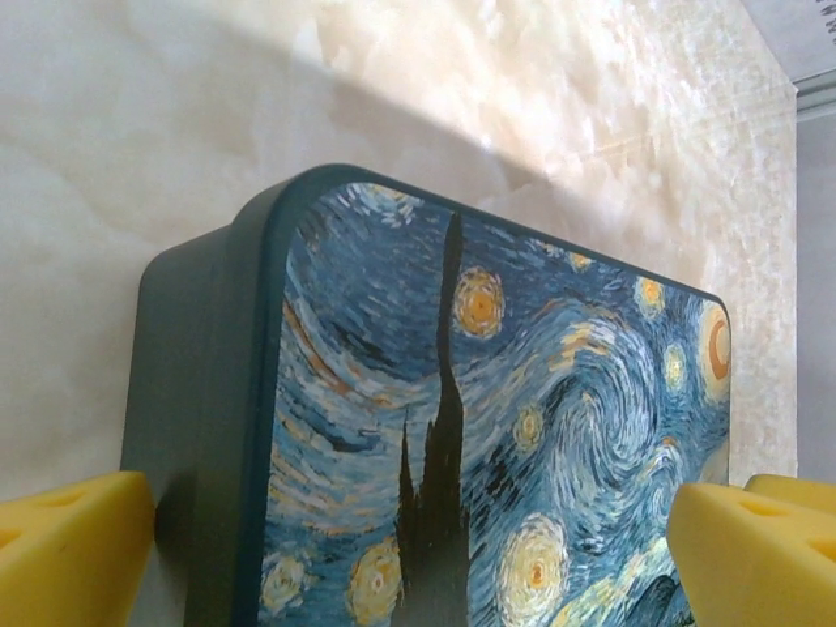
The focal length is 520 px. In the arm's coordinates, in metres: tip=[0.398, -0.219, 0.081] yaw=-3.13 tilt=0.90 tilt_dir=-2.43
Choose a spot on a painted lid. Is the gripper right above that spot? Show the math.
Painted lid: pixel (523, 392)
Going straight down, the gripper lands at: (413, 505)
Error right in the image ~ 0.017 m
Error up in the image ~ 0.021 m
Image right, in the arm's axes = (cos(yaw), sin(yaw)) = (cos(-3.13), sin(-3.13)) = (-1.000, -0.012)
Image up, in the arm's axes = (-sin(yaw), cos(yaw)) = (0.012, -1.000)
Move = error right * image right + error up * image up = 0.017 * (-1.000, -0.012) + 0.021 * (0.012, -1.000) = (-0.017, -0.021) m
Goal = tip + move = (0.398, -0.219) + (-0.017, -0.021) = (0.381, -0.240) m
Distance to move = sqrt((-0.017)**2 + (-0.021)**2) = 0.027 m
Lined up (within 0.02 m)? 0.027 >= 0.02, so no
